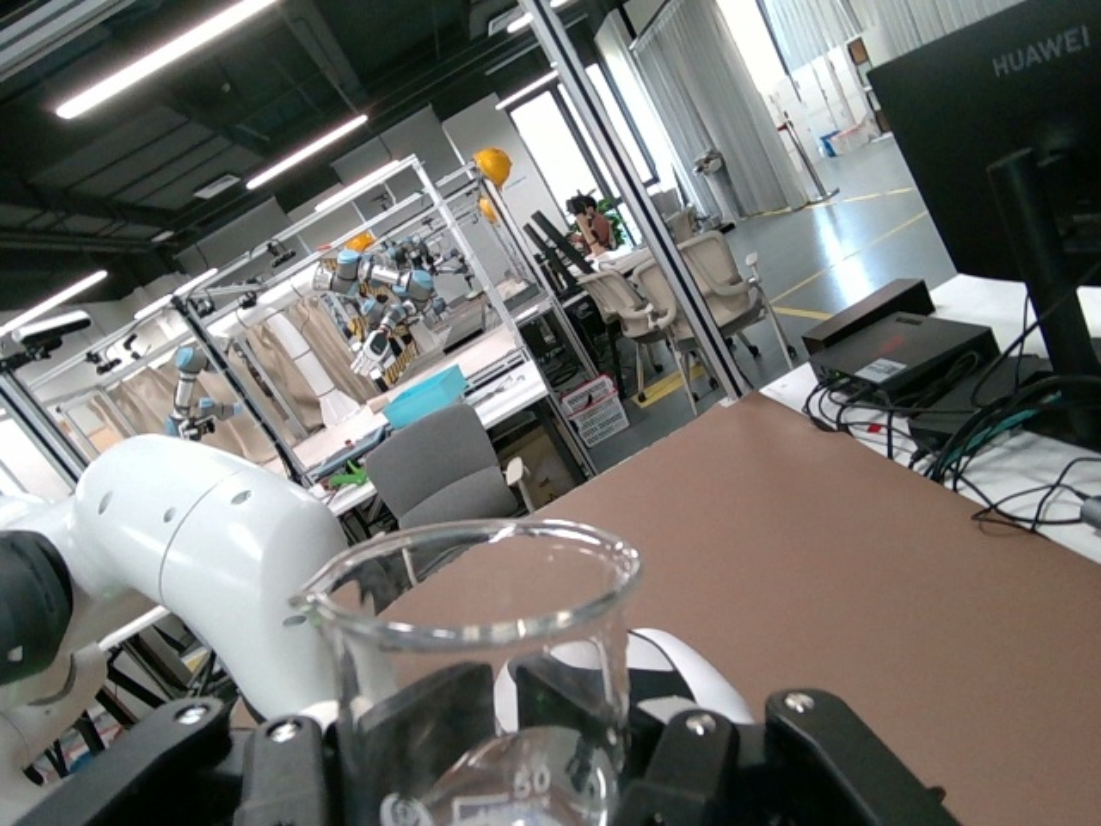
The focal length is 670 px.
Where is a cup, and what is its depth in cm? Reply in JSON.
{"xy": [475, 635], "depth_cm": 9.3}
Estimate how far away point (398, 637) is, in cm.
9.3
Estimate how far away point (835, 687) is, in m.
0.62
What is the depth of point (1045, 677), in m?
0.52
